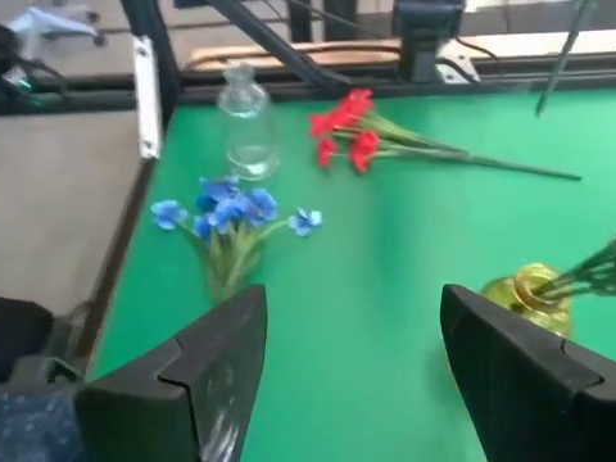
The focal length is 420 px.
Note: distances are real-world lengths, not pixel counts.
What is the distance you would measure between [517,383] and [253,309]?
0.171ft

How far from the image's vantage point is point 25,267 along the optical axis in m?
1.498

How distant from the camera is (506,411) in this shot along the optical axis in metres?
0.075

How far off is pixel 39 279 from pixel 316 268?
4.640 feet

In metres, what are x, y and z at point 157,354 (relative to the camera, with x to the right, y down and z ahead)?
(-0.024, 0.020, 0.068)

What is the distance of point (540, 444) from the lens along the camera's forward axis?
0.065 metres

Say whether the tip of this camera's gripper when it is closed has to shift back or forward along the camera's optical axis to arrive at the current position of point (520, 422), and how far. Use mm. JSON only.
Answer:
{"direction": "back", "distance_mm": 38}

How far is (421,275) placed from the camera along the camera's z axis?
0.407 m

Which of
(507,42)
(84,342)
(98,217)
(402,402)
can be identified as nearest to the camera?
(402,402)

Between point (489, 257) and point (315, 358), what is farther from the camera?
point (489, 257)

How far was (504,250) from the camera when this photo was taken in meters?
0.421

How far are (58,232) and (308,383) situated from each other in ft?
5.169

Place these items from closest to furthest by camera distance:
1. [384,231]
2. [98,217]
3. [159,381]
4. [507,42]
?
1. [159,381]
2. [384,231]
3. [507,42]
4. [98,217]

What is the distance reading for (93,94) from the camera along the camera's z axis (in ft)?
2.057

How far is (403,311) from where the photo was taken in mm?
384

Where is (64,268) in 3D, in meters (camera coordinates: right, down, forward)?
(-0.860, 0.134, 1.482)

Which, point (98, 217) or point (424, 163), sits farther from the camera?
point (98, 217)

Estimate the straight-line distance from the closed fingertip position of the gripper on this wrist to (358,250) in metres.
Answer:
0.323

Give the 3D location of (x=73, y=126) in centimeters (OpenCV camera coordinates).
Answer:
(-114.2, -51.0, 204.4)

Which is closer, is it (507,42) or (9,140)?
(507,42)

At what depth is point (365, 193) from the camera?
48.1cm

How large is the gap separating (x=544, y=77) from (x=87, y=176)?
1761 millimetres

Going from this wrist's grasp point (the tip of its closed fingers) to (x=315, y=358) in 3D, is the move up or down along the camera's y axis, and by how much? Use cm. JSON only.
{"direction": "down", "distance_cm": 9.2}

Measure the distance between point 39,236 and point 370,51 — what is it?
4.871ft

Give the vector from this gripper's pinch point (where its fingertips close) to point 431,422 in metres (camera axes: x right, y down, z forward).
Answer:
(0.084, 0.132, 0.213)

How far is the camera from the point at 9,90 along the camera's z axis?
59.8 centimetres

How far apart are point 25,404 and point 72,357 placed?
0.390 metres
